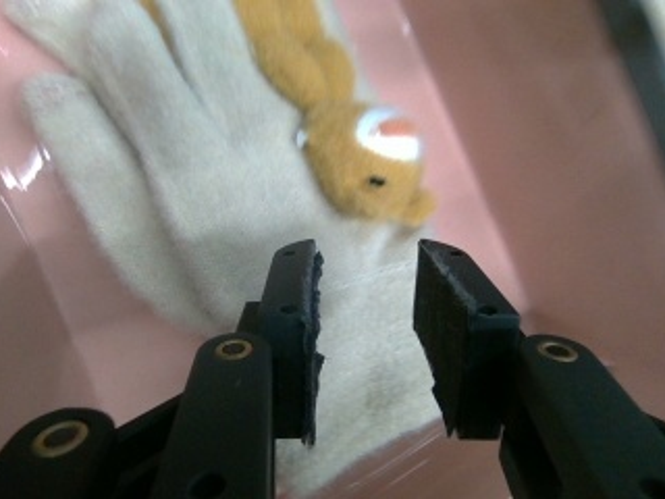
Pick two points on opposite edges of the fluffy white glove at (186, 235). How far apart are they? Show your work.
Real span ≈ 6.4 cm
Edge pixels: (126, 282), (297, 150)
Apparent span = √((297 - 126)² + (282 - 150)²) = 216 px
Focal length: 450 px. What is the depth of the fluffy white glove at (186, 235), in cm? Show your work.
Depth = focal length × real span / apparent span = 450 × 6.4 / 216 = 13.3 cm
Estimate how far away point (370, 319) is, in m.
0.140
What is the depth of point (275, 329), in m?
0.075
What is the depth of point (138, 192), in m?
0.135
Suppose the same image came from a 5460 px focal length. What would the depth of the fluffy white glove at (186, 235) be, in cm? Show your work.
Depth = focal length × real span / apparent span = 5460 × 6.4 / 216 = 161.8 cm
